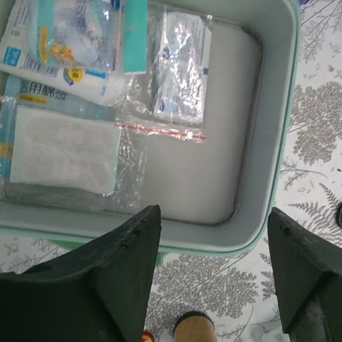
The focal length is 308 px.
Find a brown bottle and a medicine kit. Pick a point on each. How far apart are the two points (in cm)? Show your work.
Brown bottle: at (192, 329), depth ≈ 30.0 cm
Medicine kit: at (198, 182), depth ≈ 31.5 cm
Gap across the image ≈ 14.5 cm
Depth gap = 31.5 - 30.0 = 1.5 cm
Distance = √(gap across the image² + depth gap²) = √(14.5² + 1.5²) = 14.6 cm
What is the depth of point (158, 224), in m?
0.141
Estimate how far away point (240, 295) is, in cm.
34.0
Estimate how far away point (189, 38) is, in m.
0.292
